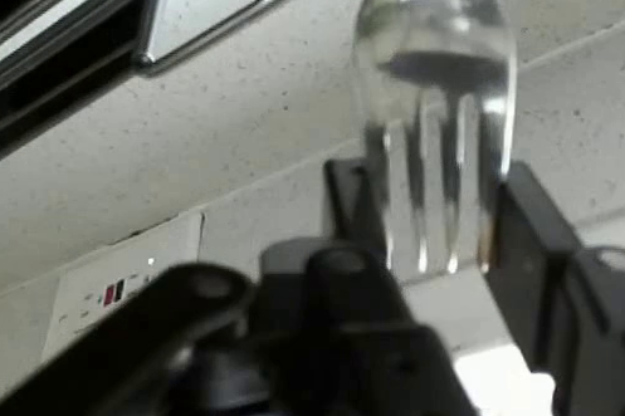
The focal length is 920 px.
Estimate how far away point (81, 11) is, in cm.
34.1
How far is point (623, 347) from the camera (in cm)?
10.0
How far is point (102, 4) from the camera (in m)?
0.337
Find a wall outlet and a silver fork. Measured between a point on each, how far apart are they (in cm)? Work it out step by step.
Wall outlet: at (106, 277), depth ≈ 58.5 cm
Silver fork: at (435, 47), depth ≈ 14.2 cm
Gap across the image ≈ 16.5 cm
Depth gap = 58.5 − 14.2 = 44.3 cm
Total distance = √(gap across the image² + depth gap²) = √(16.5² + 44.3²) = 47.3 cm
